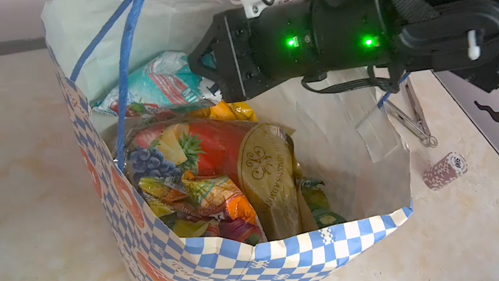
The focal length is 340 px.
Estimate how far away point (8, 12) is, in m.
0.521
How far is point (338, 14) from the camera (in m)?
0.236
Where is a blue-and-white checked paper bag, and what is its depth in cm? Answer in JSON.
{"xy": [218, 275], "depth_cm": 23.8}
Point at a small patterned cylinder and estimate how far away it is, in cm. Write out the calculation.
Location: (450, 168)
Edge pixels: (426, 183), (463, 158)
Apparent size = sqrt((463 - 426)^2 + (183 - 158)^2) = 45 px
True size ≈ 7.5 cm
Depth = focal length * true size / apparent size = 340 * 7.5 / 45 = 56.7 cm
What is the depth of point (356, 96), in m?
0.357
